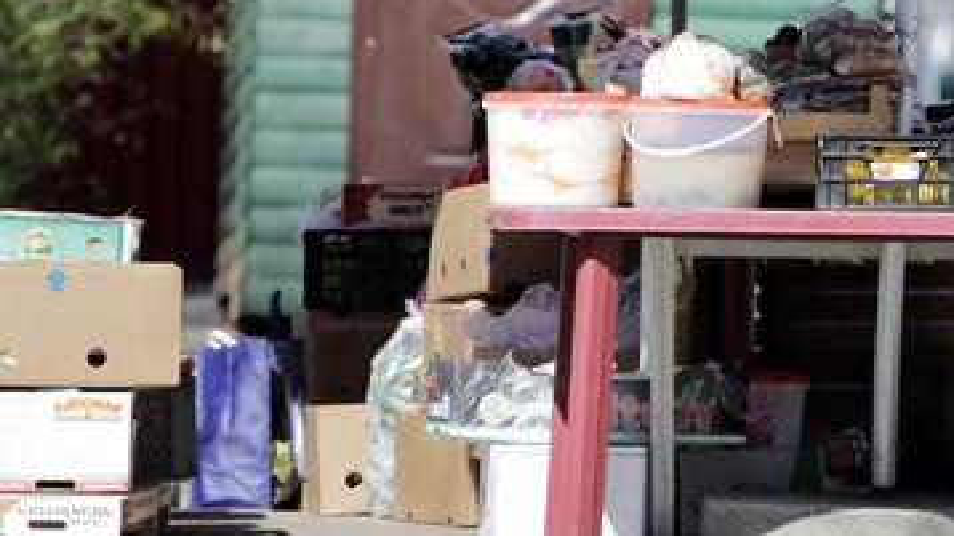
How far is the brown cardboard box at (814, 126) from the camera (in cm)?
1707.8
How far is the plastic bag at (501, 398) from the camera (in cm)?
1778.1
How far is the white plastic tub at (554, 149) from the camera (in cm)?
1603.1
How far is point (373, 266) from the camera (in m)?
20.484
